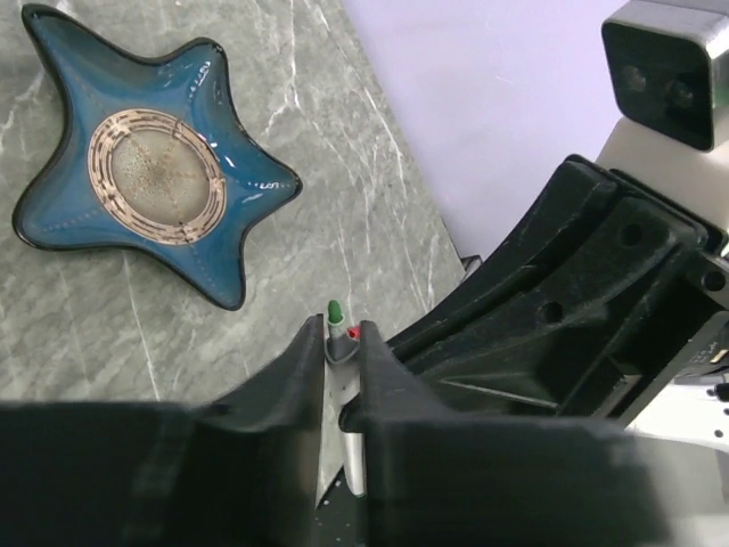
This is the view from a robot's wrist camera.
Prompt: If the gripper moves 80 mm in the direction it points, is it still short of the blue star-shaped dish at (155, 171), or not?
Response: yes

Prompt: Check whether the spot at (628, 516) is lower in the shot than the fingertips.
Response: yes

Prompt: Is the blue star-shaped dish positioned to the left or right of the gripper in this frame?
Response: left

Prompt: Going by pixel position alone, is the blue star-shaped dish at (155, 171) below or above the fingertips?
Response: above

